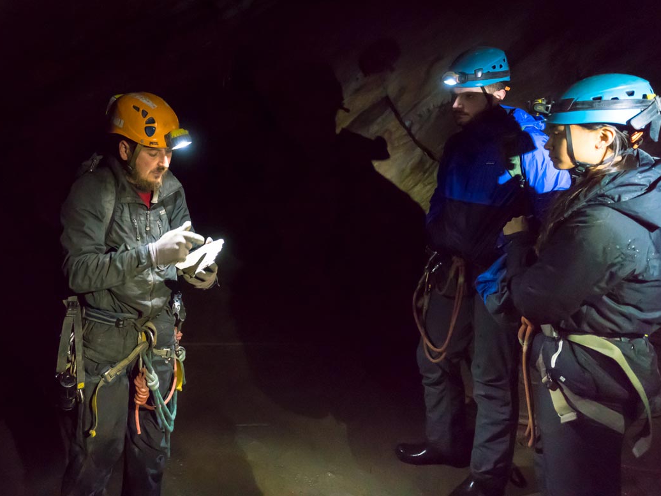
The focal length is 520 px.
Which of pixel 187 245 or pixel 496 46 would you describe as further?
pixel 496 46

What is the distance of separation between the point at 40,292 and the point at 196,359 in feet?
5.27

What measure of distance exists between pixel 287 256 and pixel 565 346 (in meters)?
3.81

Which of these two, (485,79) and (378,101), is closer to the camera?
(485,79)

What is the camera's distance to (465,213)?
10.5 ft

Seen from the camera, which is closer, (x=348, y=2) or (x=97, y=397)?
(x=97, y=397)

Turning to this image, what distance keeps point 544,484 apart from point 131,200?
2.54 m

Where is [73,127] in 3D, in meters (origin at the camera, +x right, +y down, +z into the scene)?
(-2.34, -1.10, 4.78)

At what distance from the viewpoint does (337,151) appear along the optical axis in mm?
5632

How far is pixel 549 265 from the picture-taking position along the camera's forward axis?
2236 mm

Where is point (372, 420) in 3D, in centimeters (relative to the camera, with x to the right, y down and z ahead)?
(36, 146, 439)

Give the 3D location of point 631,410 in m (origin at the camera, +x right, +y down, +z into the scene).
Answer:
(1.35, 0.73, 2.29)

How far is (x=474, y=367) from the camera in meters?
3.33

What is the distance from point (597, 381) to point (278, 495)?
88.0 inches

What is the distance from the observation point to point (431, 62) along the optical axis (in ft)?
17.9

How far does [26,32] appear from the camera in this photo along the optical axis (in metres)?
3.90

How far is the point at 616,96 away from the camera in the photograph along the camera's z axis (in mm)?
2258

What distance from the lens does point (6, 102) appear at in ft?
14.3

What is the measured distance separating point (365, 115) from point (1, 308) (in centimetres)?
400

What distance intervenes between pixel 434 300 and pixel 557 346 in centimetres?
133

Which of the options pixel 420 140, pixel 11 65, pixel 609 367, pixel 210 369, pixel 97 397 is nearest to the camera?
pixel 609 367

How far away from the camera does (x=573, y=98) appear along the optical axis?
235 cm

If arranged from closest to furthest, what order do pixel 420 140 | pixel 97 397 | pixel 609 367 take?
pixel 609 367 < pixel 97 397 < pixel 420 140
